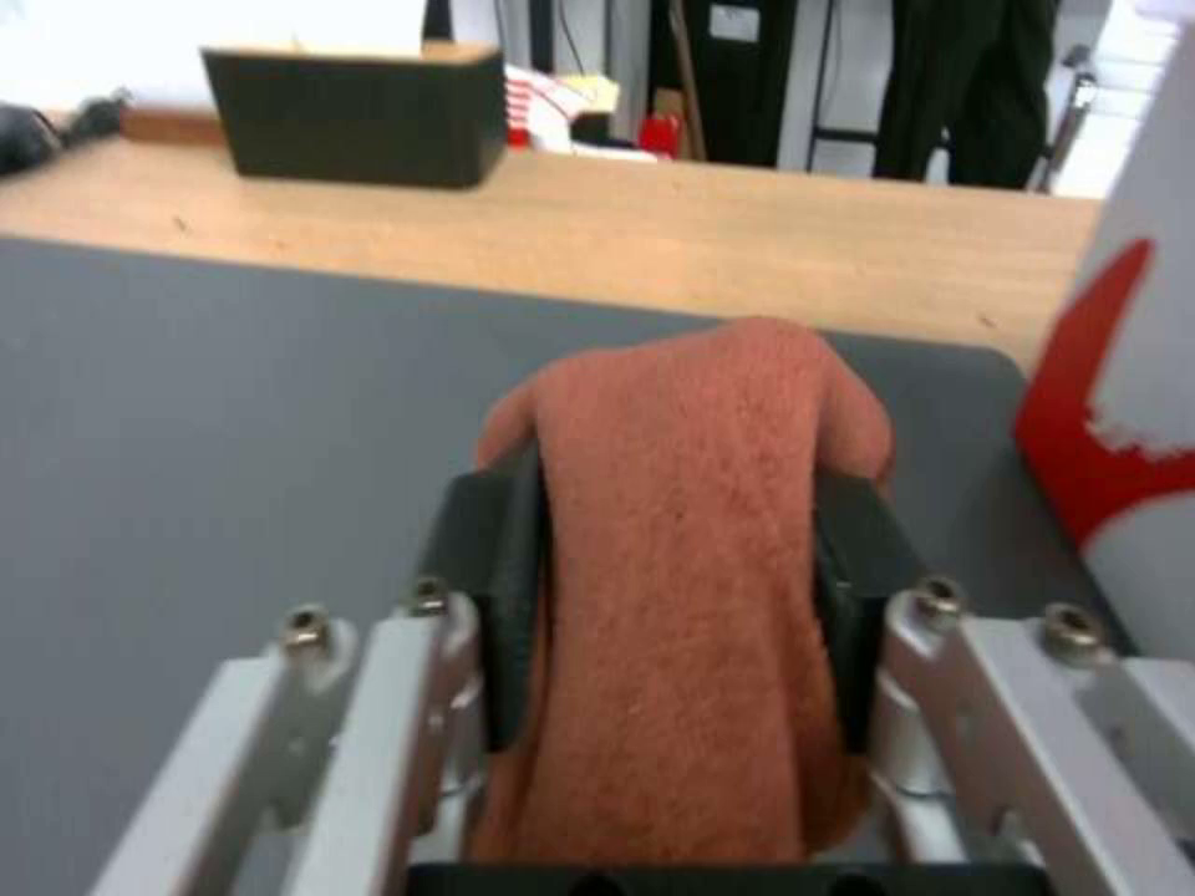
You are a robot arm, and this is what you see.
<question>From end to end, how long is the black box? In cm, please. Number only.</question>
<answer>24</answer>
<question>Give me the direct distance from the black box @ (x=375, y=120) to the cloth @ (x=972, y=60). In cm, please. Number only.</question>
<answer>130</answer>
